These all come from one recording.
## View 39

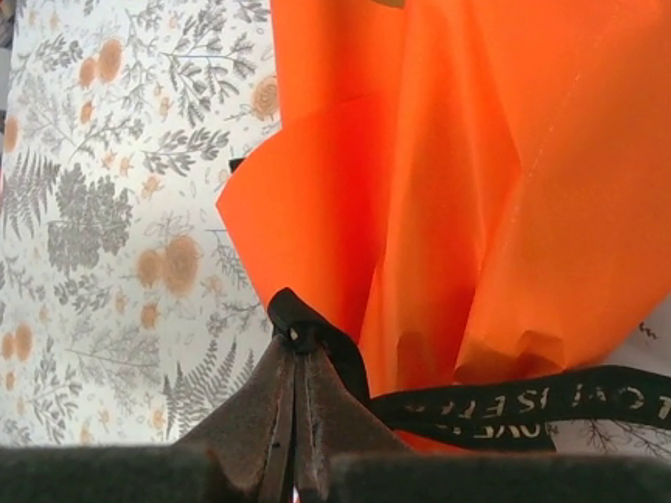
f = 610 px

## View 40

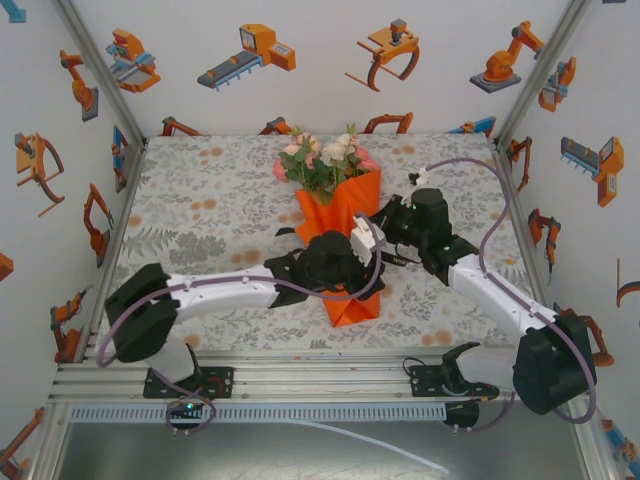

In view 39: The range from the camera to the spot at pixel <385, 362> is ten inches.
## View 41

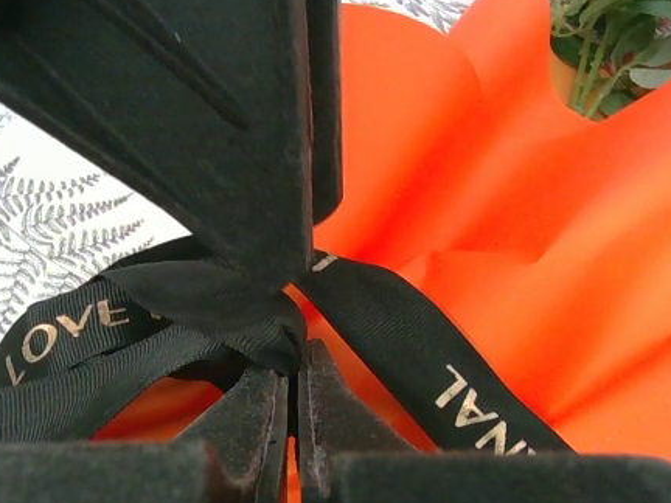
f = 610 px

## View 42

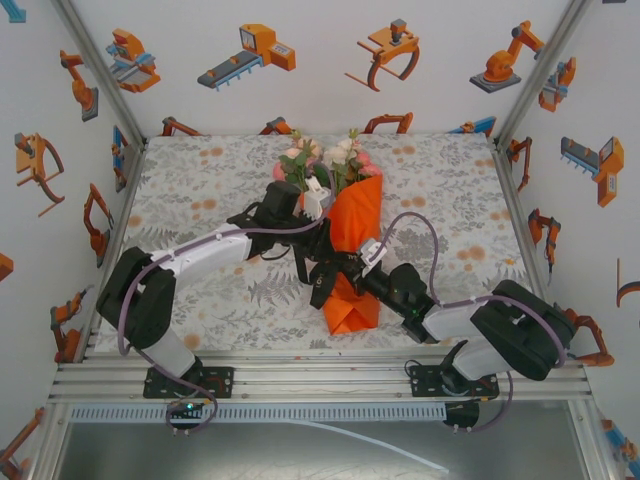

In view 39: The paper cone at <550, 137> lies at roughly eight inches from the camera.
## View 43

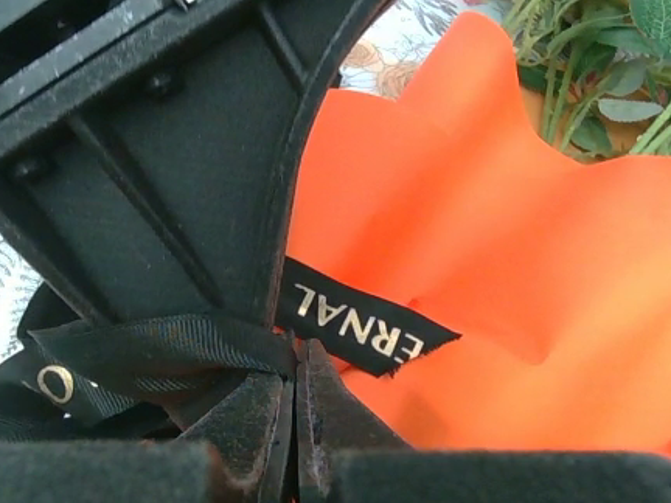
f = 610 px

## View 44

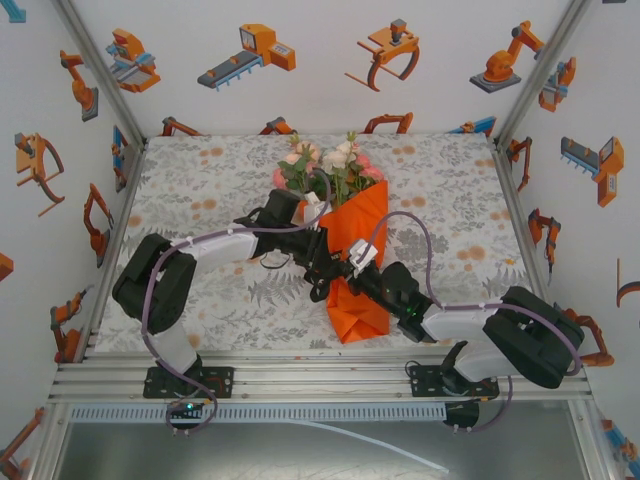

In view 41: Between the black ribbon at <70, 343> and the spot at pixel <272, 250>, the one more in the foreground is the spot at pixel <272, 250>.
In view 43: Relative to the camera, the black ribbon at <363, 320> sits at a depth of eight inches.
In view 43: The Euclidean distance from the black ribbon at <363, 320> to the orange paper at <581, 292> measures three inches.
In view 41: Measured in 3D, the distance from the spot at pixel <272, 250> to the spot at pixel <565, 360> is four inches.
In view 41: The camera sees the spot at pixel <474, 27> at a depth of twelve inches.
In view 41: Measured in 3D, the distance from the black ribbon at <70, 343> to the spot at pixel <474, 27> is ten inches.
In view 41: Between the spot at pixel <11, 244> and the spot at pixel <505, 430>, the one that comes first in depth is the spot at pixel <505, 430>.
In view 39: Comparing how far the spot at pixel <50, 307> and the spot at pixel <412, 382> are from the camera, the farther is the spot at pixel <50, 307>.
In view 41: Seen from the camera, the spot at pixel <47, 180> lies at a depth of twelve inches.
